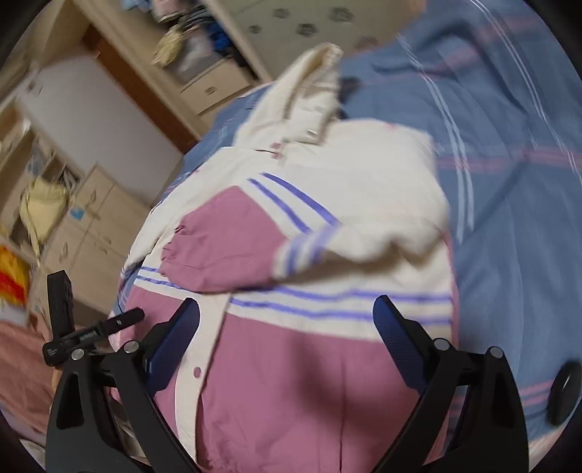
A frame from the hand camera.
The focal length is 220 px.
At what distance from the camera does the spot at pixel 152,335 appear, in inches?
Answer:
about 2.9 in
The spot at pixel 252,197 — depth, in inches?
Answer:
about 10.2 in
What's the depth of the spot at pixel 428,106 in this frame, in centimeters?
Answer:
about 31.4 cm
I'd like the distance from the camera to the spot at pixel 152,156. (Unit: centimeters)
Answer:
about 184.7 cm
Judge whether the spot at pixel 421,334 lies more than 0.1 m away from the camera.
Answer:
no
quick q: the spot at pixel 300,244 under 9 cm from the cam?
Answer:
no
